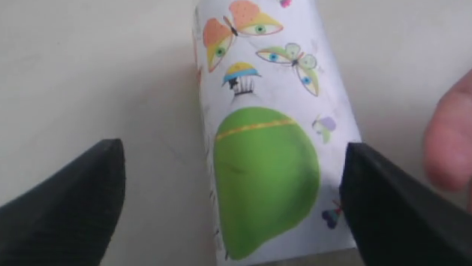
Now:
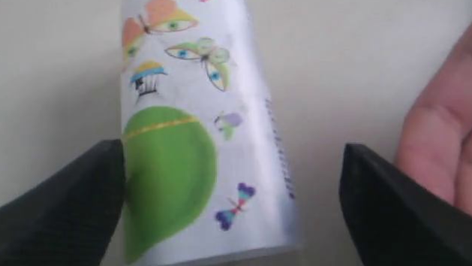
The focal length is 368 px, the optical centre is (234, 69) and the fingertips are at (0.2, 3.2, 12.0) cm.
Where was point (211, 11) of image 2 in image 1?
[293, 17]
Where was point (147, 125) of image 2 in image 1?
[247, 123]
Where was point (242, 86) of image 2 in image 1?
[332, 91]
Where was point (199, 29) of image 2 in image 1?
[285, 34]
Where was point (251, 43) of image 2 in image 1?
[331, 50]
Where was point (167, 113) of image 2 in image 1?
[266, 114]
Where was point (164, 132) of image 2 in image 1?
[265, 132]
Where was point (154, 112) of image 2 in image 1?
[253, 112]
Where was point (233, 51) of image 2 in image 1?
[319, 57]
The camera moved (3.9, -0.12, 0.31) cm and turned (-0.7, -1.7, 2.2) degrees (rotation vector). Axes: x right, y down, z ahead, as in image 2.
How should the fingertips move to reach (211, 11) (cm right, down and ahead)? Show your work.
Same point in image 1: (293, 17)
Lens distortion: small
Corrected for the turn = (293, 17) rotated by (0.7, 1.7, -2.2) degrees = (302, 10)
Parallax in x = 302 - 211 = 91 px
Pixels from centre = 302 - 234 = 68 px
Depth = (focal length * move right - pixels from centre * move ahead) / parallax = (368 * 3.9 - 68 * 0.31) / 91 = (1435.2 - 21.08) / 91 = 1414.12 / 91 = 15.5 cm
Right of the camera = (x - centre x) * depth / focal length = (211 - 234) * 15.5 / 368 = -1.0 cm
Down from the camera = (y - centre y) * depth / focal length = (11 - 69) * 15.5 / 368 = -2.4 cm
From the fingertips = (right, down, depth) - fingertips = (-1.0, -2.4, 15.5) - (0.2, 3.2, 12.0) = (-1.2, -5.6, 3.5) cm
Between the fingers? no
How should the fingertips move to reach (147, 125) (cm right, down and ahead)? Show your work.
Same point in image 1: (247, 123)
Lens distortion: small
Corrected for the turn = (247, 123) rotated by (0.7, 1.7, -2.2) degrees = (260, 118)
Parallax in x = 260 - 147 = 113 px
Pixels from centre = 260 - 234 = 26 px
Depth = (focal length * move right - pixels from centre * move ahead) / parallax = (368 * 3.9 - 26 * 0.31) / 113 = (1435.2 - 8.06) / 113 = 1427.14 / 113 = 12.6 cm
Right of the camera = (x - centre x) * depth / focal length = (147 - 234) * 12.6 / 368 = -3.0 cm
Down from the camera = (y - centre y) * depth / focal length = (125 - 69) * 12.6 / 368 = 1.9 cm
From the fingertips = (right, down, depth) - fingertips = (-3.0, 1.9, 12.6) - (0.2, 3.2, 12.0) = (-3.2, -1.3, 0.6) cm
Between the fingers? maybe
